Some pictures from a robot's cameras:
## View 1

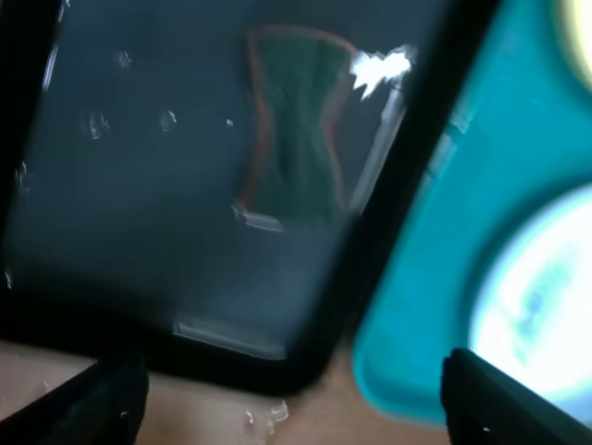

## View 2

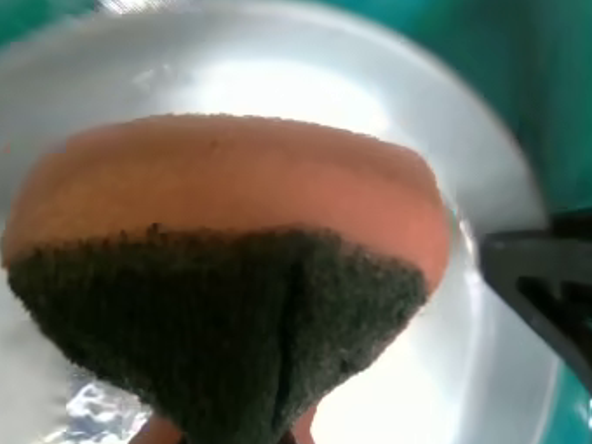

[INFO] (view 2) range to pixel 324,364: 2.9 inches
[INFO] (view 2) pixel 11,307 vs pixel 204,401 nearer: pixel 204,401
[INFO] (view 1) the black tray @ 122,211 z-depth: 8.4 inches
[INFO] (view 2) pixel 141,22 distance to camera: 4.7 inches
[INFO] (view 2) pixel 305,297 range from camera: 2.7 inches
